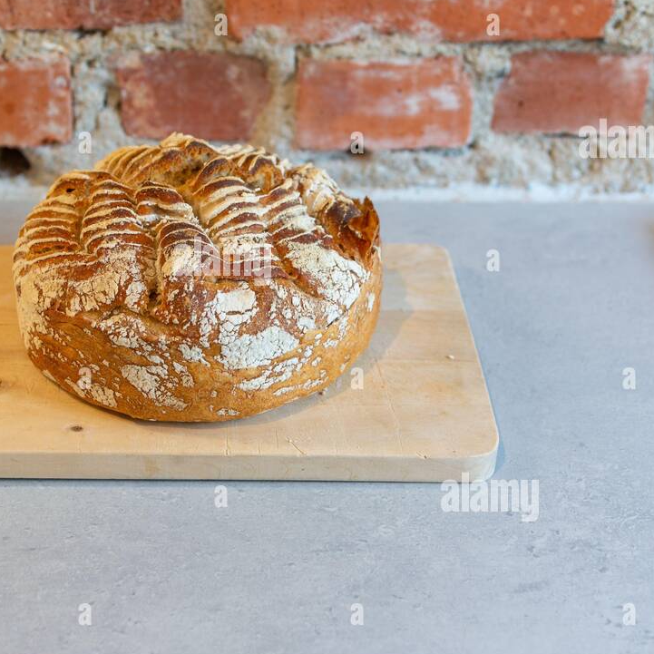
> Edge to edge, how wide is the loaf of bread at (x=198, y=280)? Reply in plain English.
Best guess: 0.19 meters.
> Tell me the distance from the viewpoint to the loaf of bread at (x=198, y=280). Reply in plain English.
Depth: 0.95 meters.
